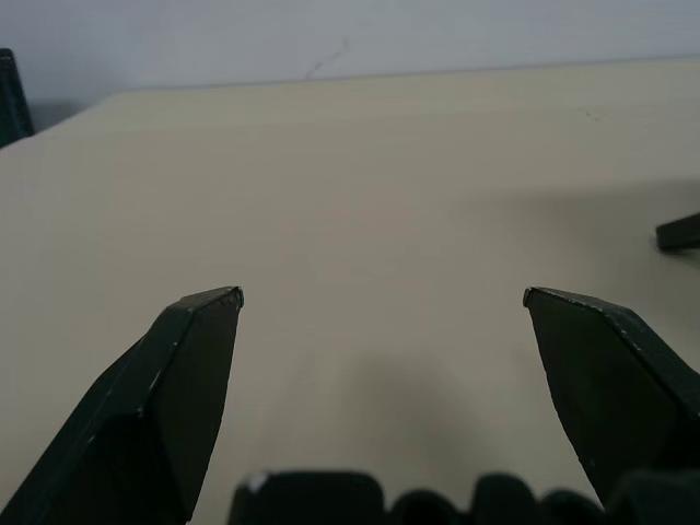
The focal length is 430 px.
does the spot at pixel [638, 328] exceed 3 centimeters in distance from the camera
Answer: Yes
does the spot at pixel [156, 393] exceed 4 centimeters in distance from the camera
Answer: Yes
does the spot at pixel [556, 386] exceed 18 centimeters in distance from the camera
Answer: No
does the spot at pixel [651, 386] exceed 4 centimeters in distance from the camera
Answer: Yes
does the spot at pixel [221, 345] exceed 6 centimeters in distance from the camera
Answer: Yes
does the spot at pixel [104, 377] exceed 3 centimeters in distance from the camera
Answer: Yes
